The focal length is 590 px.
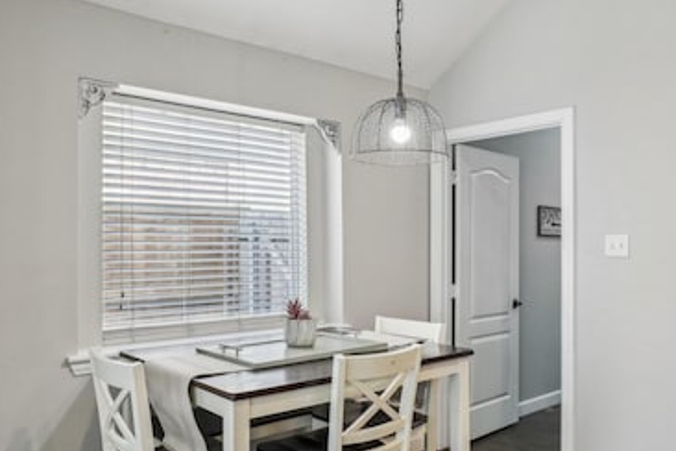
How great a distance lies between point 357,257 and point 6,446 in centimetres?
212

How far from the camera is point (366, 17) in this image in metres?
3.40

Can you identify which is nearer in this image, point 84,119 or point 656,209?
point 84,119

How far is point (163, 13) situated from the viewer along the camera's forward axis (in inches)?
109

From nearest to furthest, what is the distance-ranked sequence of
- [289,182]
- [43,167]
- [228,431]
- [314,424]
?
[228,431] < [43,167] < [314,424] < [289,182]

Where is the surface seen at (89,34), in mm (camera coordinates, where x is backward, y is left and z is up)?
(-2551, 1113, 852)

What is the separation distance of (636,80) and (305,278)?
2072 millimetres

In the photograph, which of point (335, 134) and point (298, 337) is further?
point (335, 134)

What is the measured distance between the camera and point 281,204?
11.3ft

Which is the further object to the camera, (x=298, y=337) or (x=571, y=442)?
(x=571, y=442)

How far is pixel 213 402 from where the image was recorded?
6.71ft

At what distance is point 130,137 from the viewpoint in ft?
9.07

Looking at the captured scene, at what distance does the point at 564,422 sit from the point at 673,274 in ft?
3.36

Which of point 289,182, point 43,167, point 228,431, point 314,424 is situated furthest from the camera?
point 289,182

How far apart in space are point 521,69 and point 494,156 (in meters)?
0.87

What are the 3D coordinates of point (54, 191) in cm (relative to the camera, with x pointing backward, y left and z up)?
(-243, 122, 15)

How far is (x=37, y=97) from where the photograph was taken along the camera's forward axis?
239 centimetres

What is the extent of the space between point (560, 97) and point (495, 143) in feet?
3.84

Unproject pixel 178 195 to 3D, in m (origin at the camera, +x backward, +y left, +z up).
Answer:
(-2.95, 0.82, 0.16)

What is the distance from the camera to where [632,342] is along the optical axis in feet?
10.4

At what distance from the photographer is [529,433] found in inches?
173

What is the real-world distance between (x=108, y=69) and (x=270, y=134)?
1.03 m

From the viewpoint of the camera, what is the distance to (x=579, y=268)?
3380 mm
